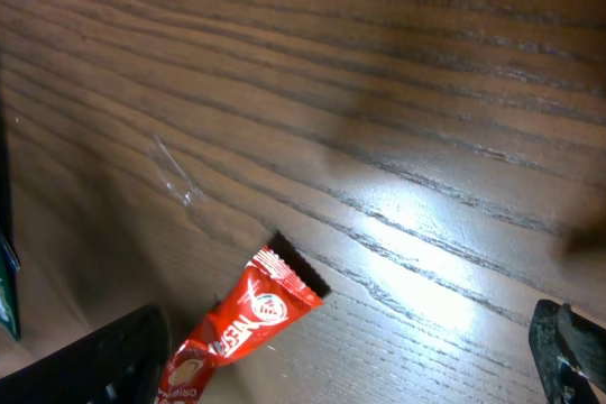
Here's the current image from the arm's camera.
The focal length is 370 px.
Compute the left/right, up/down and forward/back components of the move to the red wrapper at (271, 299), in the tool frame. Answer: It's 31 mm left, 31 mm down and 50 mm forward in the gripper's frame.
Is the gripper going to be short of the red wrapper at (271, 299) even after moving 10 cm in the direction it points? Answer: No
